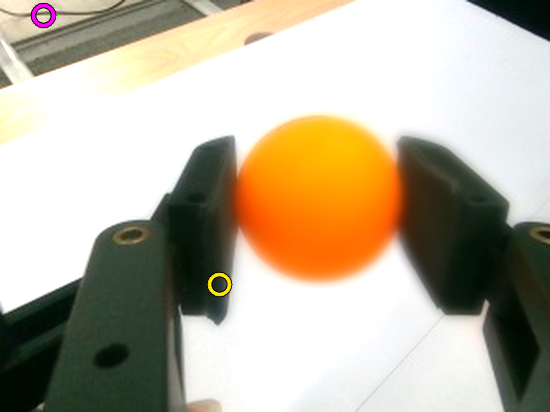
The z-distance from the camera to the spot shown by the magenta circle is 68.8 in.
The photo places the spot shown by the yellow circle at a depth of 3.4 in.
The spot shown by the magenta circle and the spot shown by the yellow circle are 82.5 in apart.
